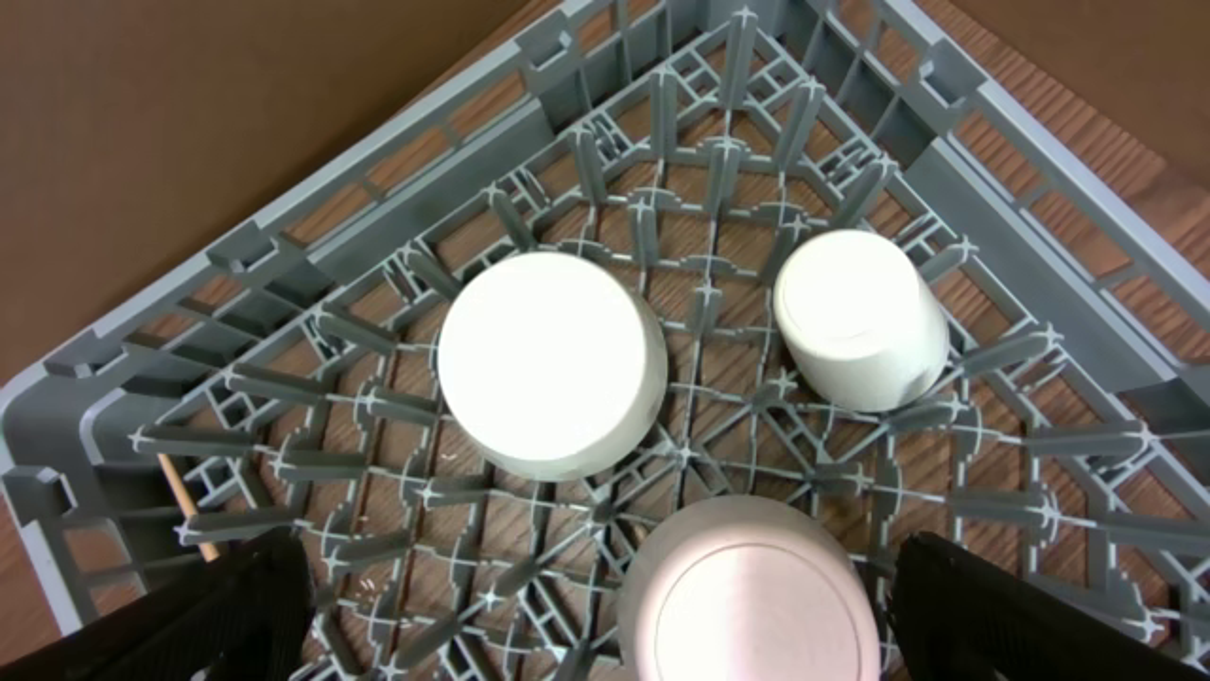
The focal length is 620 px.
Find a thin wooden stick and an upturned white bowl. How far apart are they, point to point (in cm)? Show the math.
Thin wooden stick: at (180, 496), depth ≈ 36.3 cm
Upturned white bowl: at (549, 360), depth ≈ 28.0 cm
Offset across the image ≈ 24.3 cm
Depth offset = 36.3 - 28.0 = 8.3 cm
Straight-line distance = √(offset across the image² + depth offset²) = √(24.3² + 8.3²) = 25.7 cm
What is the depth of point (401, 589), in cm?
35.3
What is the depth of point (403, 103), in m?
0.437
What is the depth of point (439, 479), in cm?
33.8
